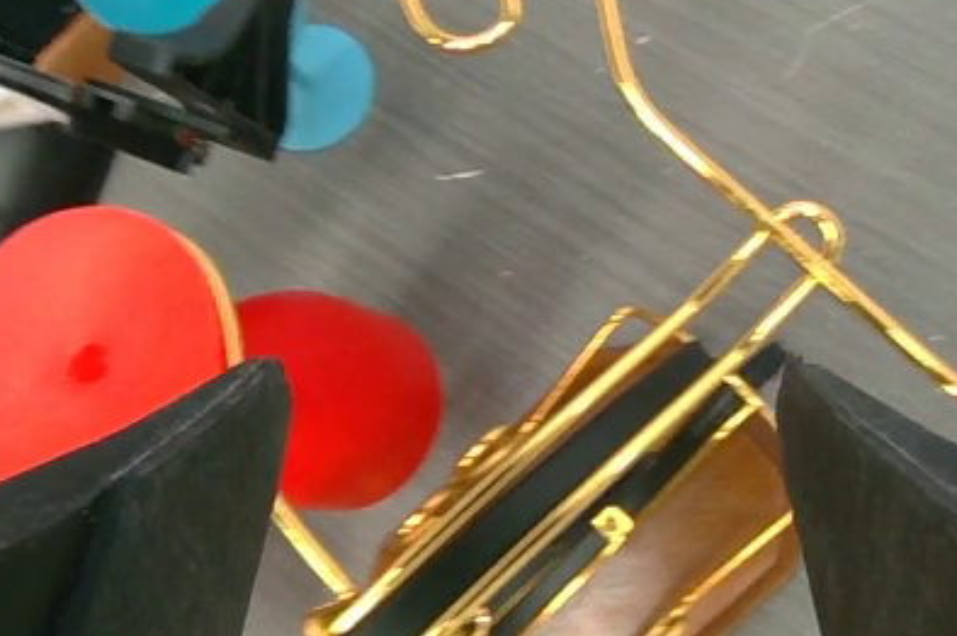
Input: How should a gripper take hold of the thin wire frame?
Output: Gently, so the wire doesn't bend
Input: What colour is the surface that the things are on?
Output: Grey
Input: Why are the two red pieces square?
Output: They aren't square; they're rounded
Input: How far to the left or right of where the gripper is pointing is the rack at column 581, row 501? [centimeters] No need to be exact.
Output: Right by 1 centimeter
